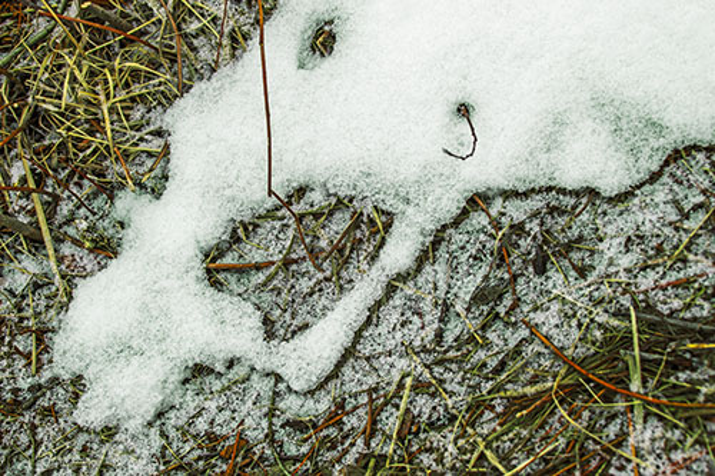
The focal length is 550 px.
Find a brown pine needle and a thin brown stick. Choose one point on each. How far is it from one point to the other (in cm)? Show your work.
Brown pine needle: at (96, 26), depth ≈ 54.4 cm
Thin brown stick: at (504, 252), depth ≈ 51.9 cm
Offset in the image plane ≈ 45.7 cm
Depth offset = 54.4 - 51.9 = 2.5 cm
Straight-line distance = sqrt(offset in the image plane^2 + depth offset^2) = sqrt(45.7^2 + 2.5^2) = 45.8 cm
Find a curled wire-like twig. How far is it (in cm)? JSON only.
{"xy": [465, 115], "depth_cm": 52.0}
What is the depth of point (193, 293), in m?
0.55
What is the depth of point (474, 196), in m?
0.52
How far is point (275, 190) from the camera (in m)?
0.54
